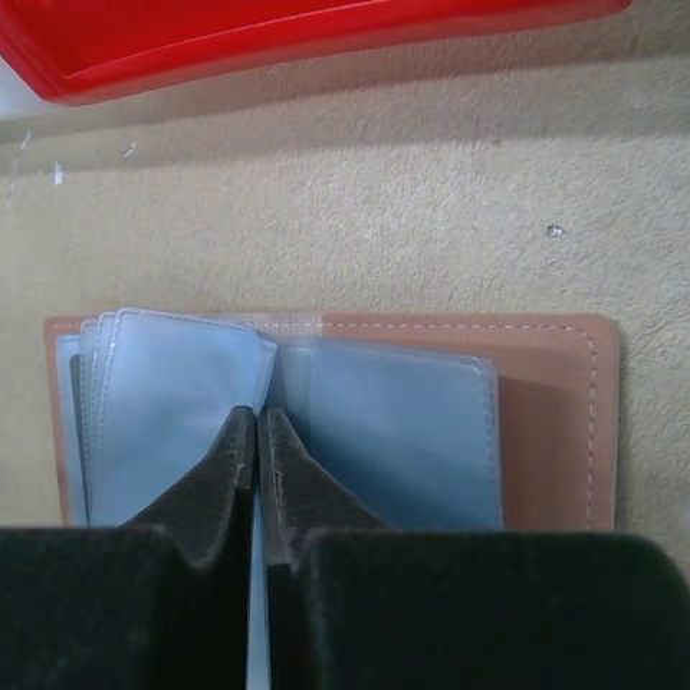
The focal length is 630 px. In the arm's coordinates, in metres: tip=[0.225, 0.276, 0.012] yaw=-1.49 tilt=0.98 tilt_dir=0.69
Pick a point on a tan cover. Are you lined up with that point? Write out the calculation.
Tan cover: at (549, 417)
Where the gripper would land if lowered straight down: (276, 414)
Error right in the image ≈ 0.064 m
Error up in the image ≈ 0.009 m
Image right, in the arm's axes = (cos(yaw), sin(yaw)) = (cos(-1.49), sin(-1.49)) = (0.081, -0.997)
Image up, in the arm's axes = (-sin(yaw), cos(yaw)) = (0.997, 0.081)
Move = error right * image right + error up * image up = 0.064 * (0.081, -0.997) + 0.009 * (0.997, 0.081) = (0.014, -0.063) m
Target = tip + move = (0.225, 0.276) + (0.014, -0.063) = (0.239, 0.213) m
Distance to move = sqrt(0.014^2 + (-0.063)^2) = 0.065 m
Lined up (within 0.02 m)? 0.065 >= 0.02, so no
